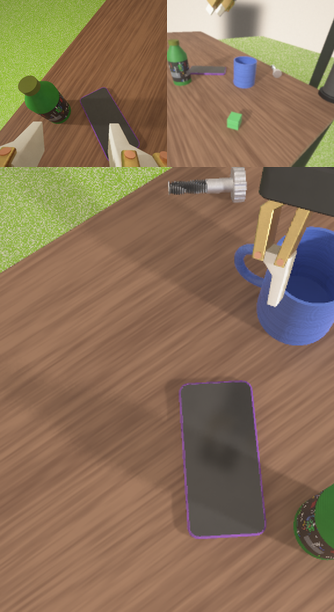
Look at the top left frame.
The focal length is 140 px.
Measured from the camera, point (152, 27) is 16.8 inches away.
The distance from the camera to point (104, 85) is 14.3 inches.
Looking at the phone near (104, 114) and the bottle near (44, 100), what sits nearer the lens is the bottle.
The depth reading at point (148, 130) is 11.7 inches.
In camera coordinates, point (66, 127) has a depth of 13.0 inches.
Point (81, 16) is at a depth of 76.8 inches.
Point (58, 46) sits 69.5 inches from the camera.
